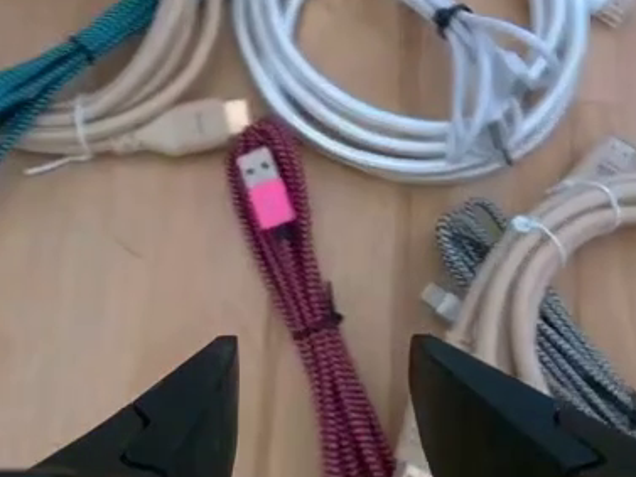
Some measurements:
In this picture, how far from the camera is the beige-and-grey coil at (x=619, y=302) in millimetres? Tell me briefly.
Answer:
The beige-and-grey coil at (x=619, y=302) appears at a camera distance of 222 mm.
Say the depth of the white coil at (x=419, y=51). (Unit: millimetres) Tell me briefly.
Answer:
Relative to the camera, the white coil at (x=419, y=51) sits at a depth of 243 mm.
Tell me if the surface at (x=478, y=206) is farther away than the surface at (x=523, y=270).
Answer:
yep
